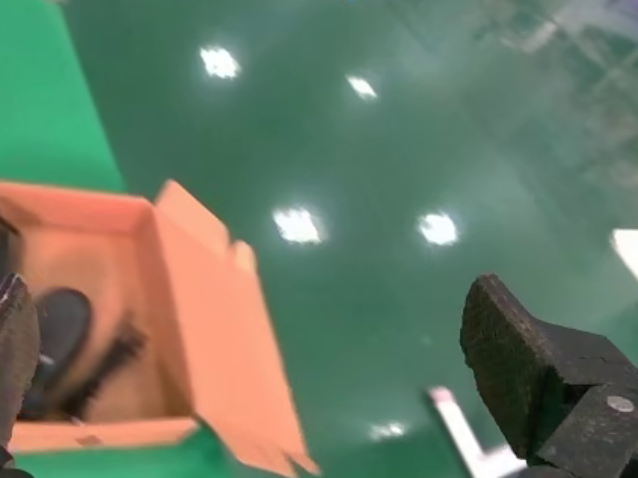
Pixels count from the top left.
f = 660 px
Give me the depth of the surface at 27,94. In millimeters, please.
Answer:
769
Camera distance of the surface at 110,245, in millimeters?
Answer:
656
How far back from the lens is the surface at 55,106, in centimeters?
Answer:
78.0
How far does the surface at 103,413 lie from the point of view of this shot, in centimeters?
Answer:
54.7
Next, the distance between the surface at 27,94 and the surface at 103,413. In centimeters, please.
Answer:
43.6
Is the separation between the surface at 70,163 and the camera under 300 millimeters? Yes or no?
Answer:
no
